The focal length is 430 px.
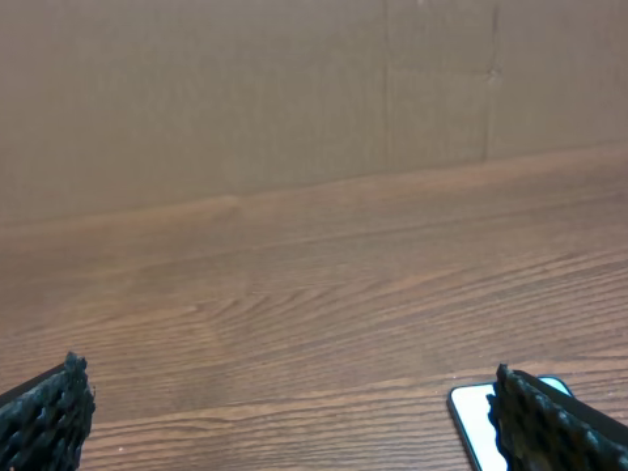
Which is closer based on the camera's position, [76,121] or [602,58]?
[76,121]

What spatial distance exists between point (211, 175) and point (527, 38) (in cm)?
46.8

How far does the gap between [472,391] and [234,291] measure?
9.10 inches

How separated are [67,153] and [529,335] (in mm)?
595

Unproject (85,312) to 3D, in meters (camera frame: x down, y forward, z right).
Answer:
(0.076, 0.409, -0.226)

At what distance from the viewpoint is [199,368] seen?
33.2 cm

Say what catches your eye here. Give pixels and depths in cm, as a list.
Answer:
- cardboard wall (270, 92): 56.8 cm

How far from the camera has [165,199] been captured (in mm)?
619

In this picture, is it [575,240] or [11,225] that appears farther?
[11,225]

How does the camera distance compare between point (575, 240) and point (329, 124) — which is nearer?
point (575, 240)

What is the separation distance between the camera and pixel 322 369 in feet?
1.054

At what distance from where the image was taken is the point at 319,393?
11.89 inches

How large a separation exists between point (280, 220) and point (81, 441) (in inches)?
17.80

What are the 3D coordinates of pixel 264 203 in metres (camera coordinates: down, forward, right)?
(-0.044, 0.585, -0.068)

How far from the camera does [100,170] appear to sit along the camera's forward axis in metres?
0.590

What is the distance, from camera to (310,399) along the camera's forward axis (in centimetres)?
29.8

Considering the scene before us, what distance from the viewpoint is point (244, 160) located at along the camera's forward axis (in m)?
0.606

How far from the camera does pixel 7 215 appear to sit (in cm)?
60.5
